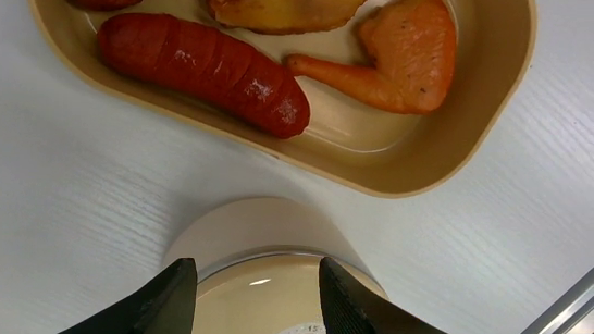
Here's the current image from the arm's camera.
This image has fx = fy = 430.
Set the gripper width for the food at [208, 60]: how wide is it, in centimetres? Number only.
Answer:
2.8
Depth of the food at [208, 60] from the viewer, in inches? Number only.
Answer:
6.6
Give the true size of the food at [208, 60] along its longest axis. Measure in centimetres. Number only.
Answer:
9.1
